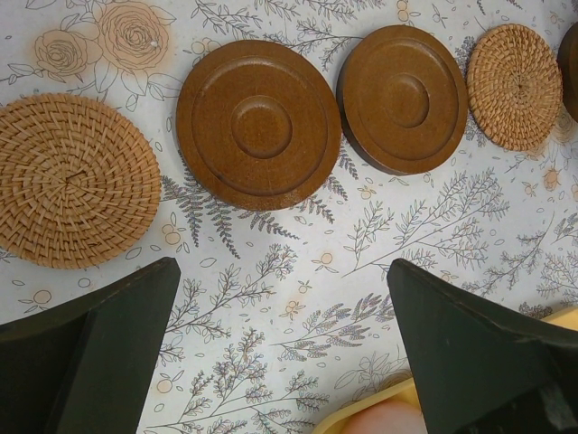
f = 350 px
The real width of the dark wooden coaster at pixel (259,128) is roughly 4.2in.
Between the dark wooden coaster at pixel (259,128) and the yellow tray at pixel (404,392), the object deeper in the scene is the yellow tray.
